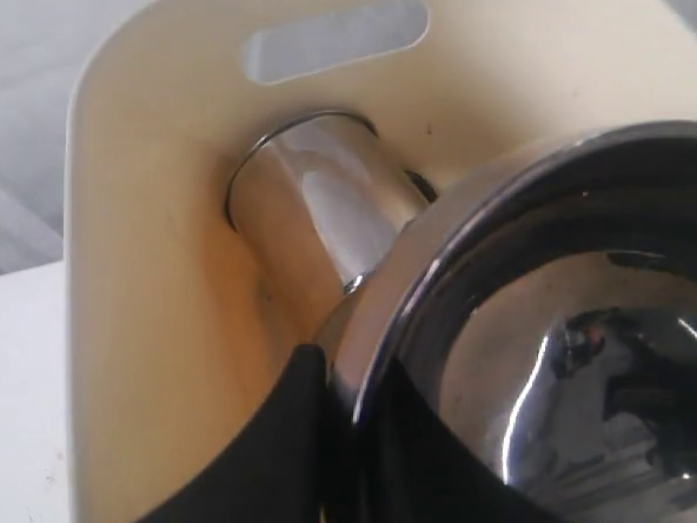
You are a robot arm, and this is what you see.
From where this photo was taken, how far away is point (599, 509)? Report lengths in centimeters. 14.1 centimeters.
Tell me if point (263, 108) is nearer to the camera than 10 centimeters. No.
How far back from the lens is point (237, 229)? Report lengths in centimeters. 25.6 centimeters.
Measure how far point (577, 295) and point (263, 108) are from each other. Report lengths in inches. 6.0 inches.
